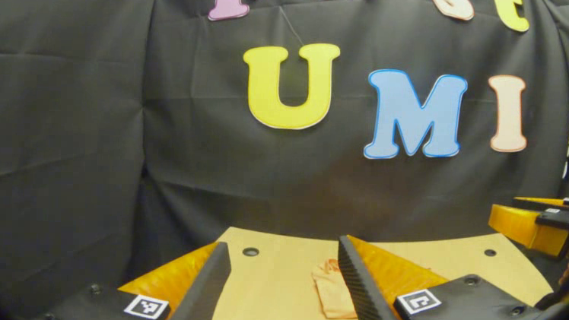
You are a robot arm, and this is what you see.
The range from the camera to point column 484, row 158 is 27.2 in.
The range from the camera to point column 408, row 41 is 27.3 in.
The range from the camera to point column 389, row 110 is 29.3 in.
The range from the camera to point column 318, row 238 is 35.3 in.
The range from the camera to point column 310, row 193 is 33.9 in.
